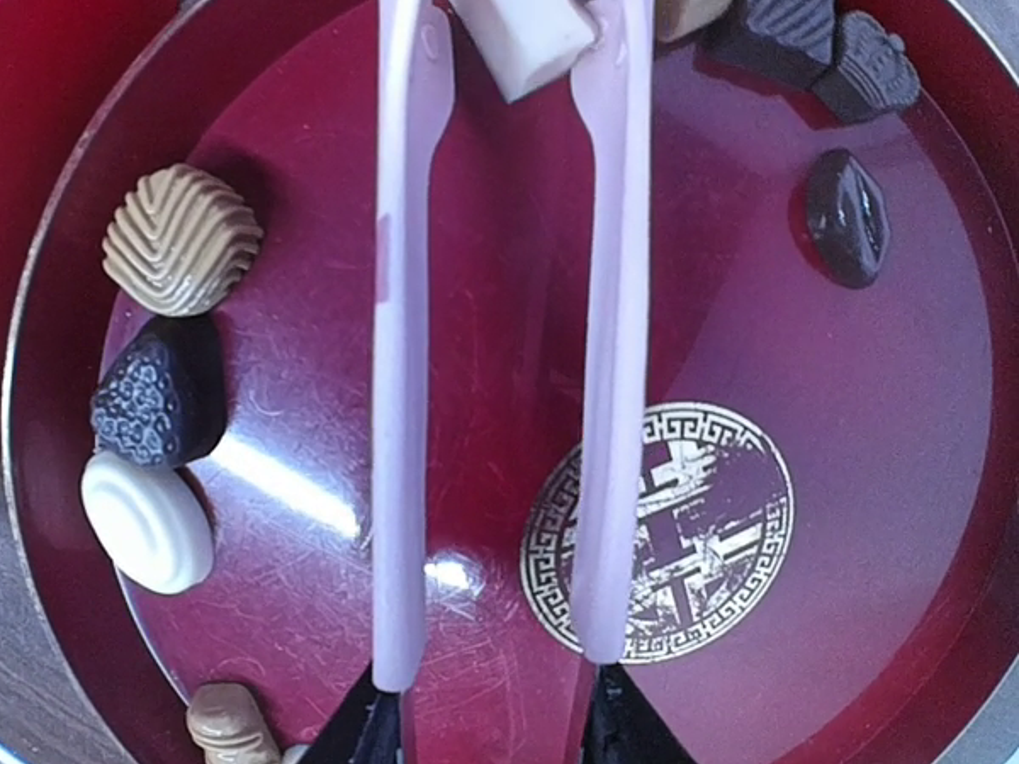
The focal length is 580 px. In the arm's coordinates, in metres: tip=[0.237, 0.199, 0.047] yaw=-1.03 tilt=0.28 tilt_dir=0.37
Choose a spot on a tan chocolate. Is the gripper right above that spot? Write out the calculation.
Tan chocolate: at (182, 238)
Spot straight below the gripper: (485, 583)
Gap right in the picture ≈ -0.055 m
Gap up in the picture ≈ 0.079 m
Picture right, in the arm's axes = (cos(yaw), sin(yaw)) = (cos(-1.03), sin(-1.03)) = (0.515, -0.857)
Picture up, in the arm's axes = (-sin(yaw), cos(yaw)) = (0.857, 0.515)
Move = gap right * picture right + gap up * picture up = -0.055 * (0.515, -0.857) + 0.079 * (0.857, 0.515) = (0.039, 0.088) m
New position = tip + move = (0.237, 0.199) + (0.039, 0.088) = (0.276, 0.287) m
Distance to move = sqrt(0.039^2 + 0.088^2) = 0.096 m
Lined up (within 0.02 m)? 0.096 >= 0.02, so no
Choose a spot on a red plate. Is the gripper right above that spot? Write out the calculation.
Red plate: at (817, 610)
Spot straight below the gripper: (485, 583)
Gap right in the picture ≈ 0.095 m
Gap up in the picture ≈ -0.023 m
Picture right, in the arm's axes = (cos(yaw), sin(yaw)) = (cos(-1.03), sin(-1.03)) = (0.515, -0.857)
Picture up, in the arm's axes = (-sin(yaw), cos(yaw)) = (0.857, 0.515)
Move = gap right * picture right + gap up * picture up = 0.095 * (0.515, -0.857) + (-0.023) * (0.857, 0.515) = (0.029, -0.093) m
New position = tip + move = (0.237, 0.199) + (0.029, -0.093) = (0.266, 0.106) m
Distance to move = sqrt(0.029^2 + (-0.093)^2) = 0.097 m
Lined up (within 0.02 m)? 0.097 >= 0.02, so no
